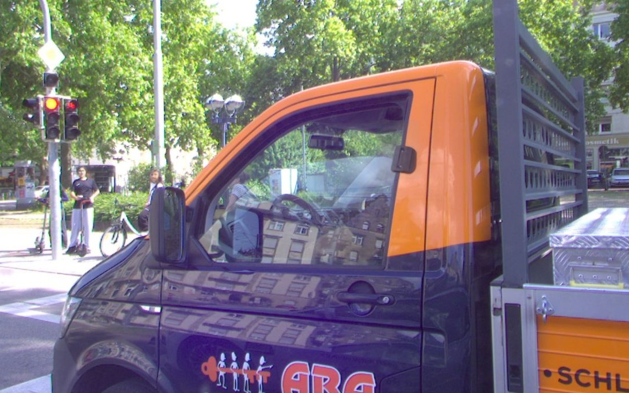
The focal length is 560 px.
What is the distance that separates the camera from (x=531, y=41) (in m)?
1.57

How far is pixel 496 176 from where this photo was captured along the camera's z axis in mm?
1444

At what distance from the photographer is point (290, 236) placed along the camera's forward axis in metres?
2.39

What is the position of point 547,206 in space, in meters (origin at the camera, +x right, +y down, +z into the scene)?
(1.03, 0.04, 2.53)

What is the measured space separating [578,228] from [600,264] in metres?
1.10

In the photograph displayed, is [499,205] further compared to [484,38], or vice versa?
[499,205]

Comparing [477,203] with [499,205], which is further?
[477,203]

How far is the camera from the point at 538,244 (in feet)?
7.47

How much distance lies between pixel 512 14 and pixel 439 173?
53 cm

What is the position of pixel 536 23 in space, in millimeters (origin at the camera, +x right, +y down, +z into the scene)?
(608, -455, 1562)

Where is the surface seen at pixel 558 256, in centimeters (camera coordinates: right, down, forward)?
(133, 31, 313)

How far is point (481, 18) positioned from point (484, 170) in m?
0.52

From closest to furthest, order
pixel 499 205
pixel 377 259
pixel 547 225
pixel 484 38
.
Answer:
pixel 484 38, pixel 499 205, pixel 547 225, pixel 377 259

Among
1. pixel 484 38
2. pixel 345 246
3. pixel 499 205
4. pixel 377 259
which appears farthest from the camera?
pixel 377 259

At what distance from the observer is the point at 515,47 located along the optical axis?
1.55 m

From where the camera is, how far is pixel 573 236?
1637 millimetres

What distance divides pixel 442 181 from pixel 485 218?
170 mm

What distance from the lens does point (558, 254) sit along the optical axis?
315 centimetres

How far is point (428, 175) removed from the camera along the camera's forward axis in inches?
71.6

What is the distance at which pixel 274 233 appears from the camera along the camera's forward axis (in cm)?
270

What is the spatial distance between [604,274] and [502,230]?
63.7 inches

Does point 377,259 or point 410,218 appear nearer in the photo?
point 410,218

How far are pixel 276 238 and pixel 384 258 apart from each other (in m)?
0.97
